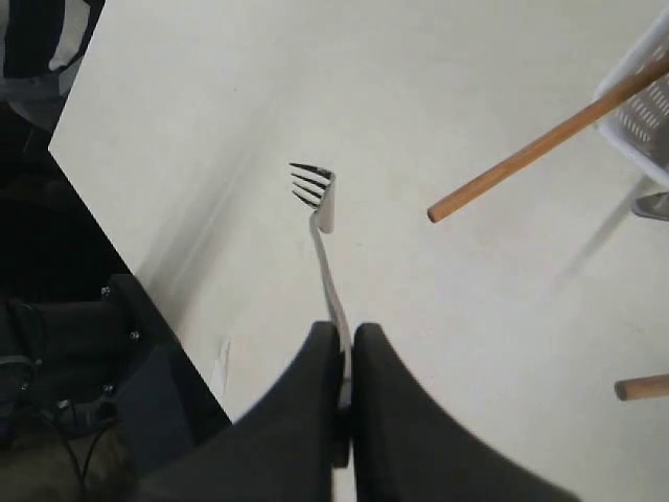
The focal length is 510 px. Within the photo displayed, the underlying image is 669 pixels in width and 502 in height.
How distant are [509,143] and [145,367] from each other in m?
0.406

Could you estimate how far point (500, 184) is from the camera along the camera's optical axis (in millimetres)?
336

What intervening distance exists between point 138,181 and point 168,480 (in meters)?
0.582

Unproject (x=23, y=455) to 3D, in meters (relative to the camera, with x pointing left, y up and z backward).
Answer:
(0.683, -0.497, -1.143)

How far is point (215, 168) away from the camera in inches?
20.19

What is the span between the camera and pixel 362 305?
393 mm

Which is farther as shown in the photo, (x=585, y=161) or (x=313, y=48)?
(x=313, y=48)

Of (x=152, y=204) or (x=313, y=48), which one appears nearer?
(x=313, y=48)

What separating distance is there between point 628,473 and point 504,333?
96 mm

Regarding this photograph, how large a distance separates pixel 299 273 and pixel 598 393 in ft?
0.766

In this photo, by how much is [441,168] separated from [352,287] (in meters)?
0.113

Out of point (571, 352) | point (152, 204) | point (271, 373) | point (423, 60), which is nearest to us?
point (571, 352)

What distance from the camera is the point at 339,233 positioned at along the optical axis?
412 millimetres

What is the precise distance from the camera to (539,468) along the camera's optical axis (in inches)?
12.11

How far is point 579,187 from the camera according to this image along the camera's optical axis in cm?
30.8

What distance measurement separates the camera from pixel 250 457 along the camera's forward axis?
2.48 inches

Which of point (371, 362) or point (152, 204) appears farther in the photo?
point (152, 204)

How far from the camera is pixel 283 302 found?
0.442 m

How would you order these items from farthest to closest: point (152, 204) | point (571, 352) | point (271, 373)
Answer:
point (152, 204), point (271, 373), point (571, 352)

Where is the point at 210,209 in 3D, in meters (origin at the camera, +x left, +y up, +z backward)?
(0.122, 0.020, -0.512)

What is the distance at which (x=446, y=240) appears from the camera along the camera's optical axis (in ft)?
1.166

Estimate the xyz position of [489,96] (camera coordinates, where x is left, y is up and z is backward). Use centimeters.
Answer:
(-10.4, 8.9, -34.6)

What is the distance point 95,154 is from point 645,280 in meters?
0.616
